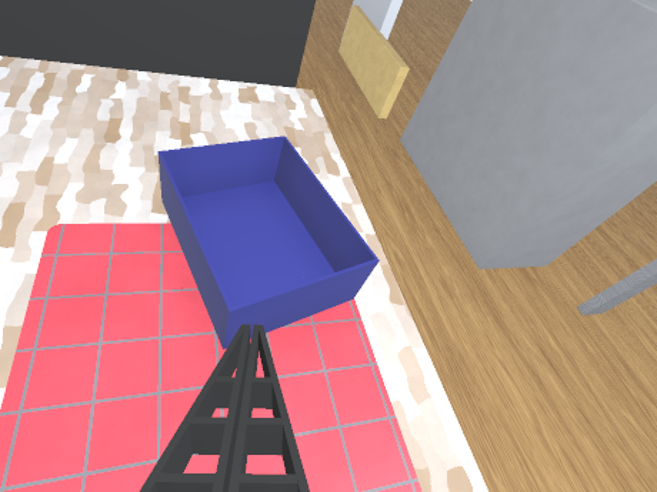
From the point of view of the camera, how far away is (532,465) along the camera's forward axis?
1099 mm

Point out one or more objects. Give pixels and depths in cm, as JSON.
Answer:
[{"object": "bin", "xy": [260, 234], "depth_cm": 40.6}]

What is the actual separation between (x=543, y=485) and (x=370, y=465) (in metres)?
1.076

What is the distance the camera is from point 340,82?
234.5cm

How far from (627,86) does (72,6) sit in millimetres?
1348

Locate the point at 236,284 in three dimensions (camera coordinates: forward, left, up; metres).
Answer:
(0.355, 0.095, -0.039)

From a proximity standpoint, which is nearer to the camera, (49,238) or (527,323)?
(49,238)

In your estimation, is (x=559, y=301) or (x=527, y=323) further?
(x=559, y=301)

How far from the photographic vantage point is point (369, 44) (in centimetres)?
224.2

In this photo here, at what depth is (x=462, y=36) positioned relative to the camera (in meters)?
1.628

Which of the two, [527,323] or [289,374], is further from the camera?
[527,323]

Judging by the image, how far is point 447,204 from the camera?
68.07 inches

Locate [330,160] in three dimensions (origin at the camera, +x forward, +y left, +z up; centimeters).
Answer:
(54.4, 0.1, 12.9)

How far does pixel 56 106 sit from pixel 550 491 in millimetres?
1447

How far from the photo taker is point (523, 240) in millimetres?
1456

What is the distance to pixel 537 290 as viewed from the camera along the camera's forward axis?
159.6 cm

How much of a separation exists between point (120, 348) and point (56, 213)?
6.90 inches

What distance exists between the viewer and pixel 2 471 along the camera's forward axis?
0.214m
